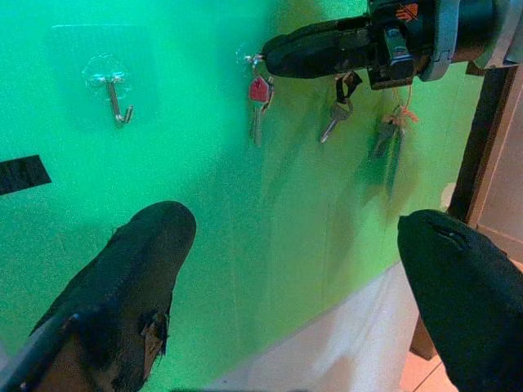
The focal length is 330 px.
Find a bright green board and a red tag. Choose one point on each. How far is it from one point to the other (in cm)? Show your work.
Bright green board: pixel (297, 214), depth ≈ 32.4 cm
Red tag: pixel (260, 89), depth ≈ 24.0 cm
Gap in the image plane ≈ 10.1 cm
Depth gap = 32.4 − 24.0 = 8.4 cm
Straight-line distance = √(gap in the image plane² + depth gap²) = √(10.1² + 8.4²) = 13.1 cm
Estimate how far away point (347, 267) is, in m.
0.422
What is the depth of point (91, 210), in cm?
20.1
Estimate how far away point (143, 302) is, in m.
0.067
